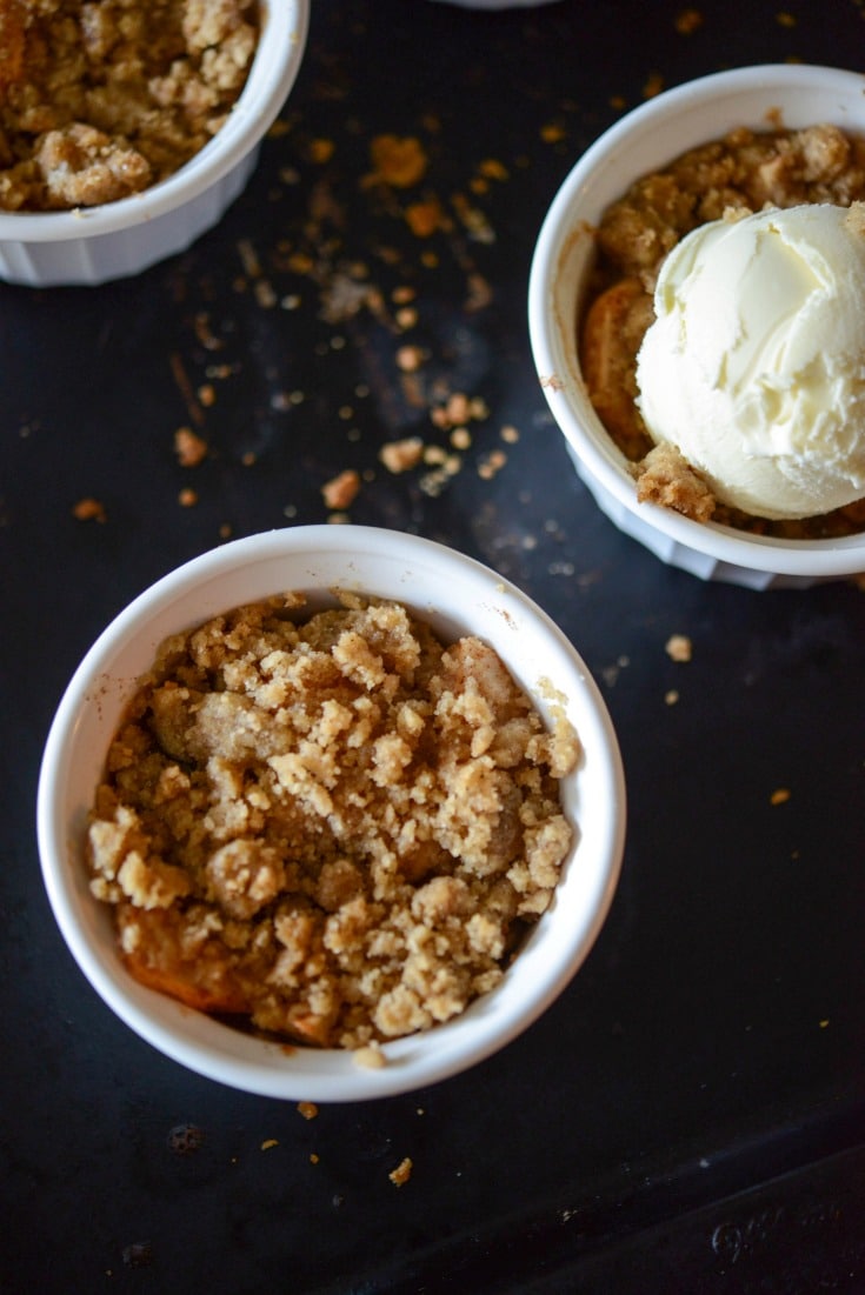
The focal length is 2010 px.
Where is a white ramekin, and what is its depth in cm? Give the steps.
Location: (447, 614)
Edges: (79, 671), (597, 930)
Apparent size = √((597 - 79)² + (930 - 671)²) = 579 px
Actual size ≈ 9.3 cm
Depth = focal length · actual size / apparent size = 2010 · 9.3 / 579 = 32.3 cm
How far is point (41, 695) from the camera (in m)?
0.366
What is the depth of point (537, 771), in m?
0.332
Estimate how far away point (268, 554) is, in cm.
33.2
